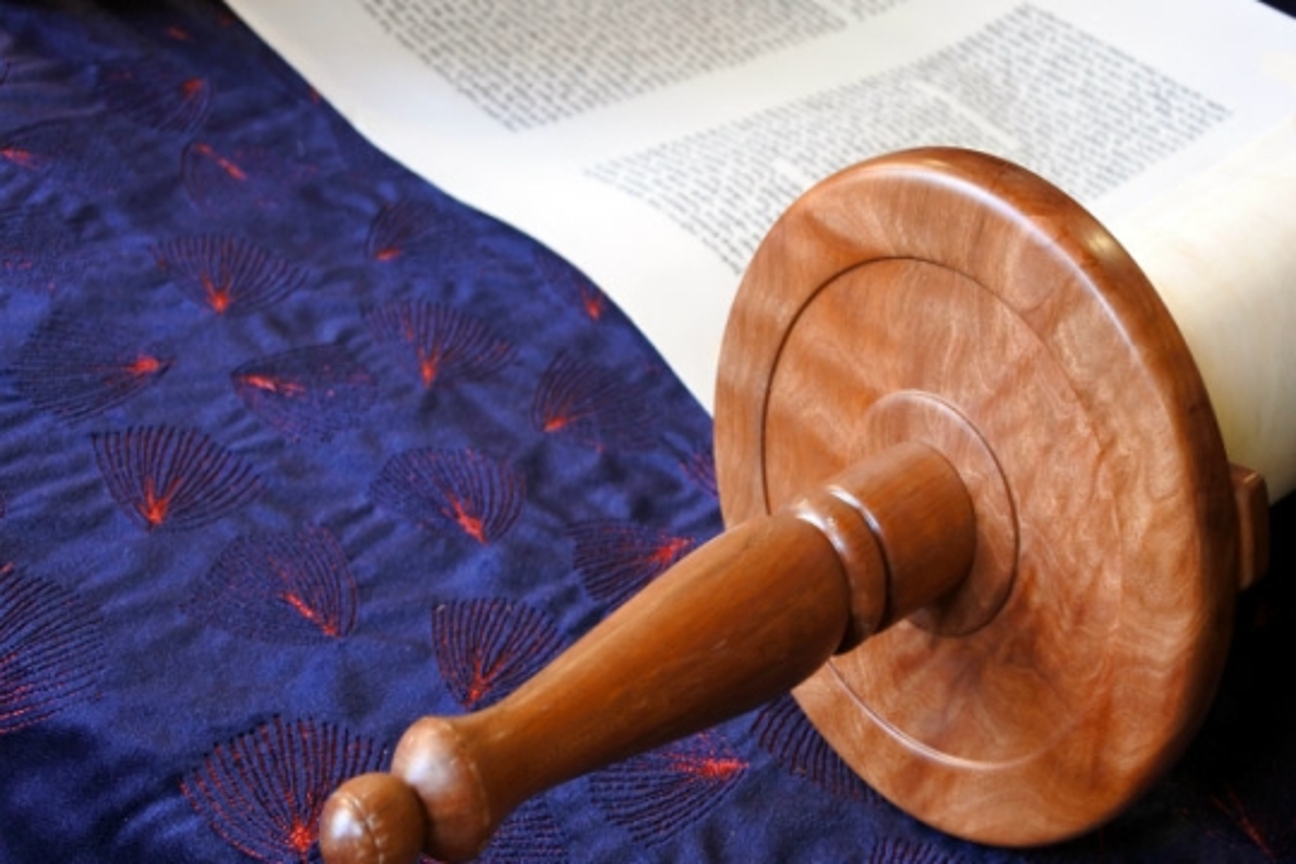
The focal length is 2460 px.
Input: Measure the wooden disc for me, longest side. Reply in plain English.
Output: About 9.3 inches, I think.
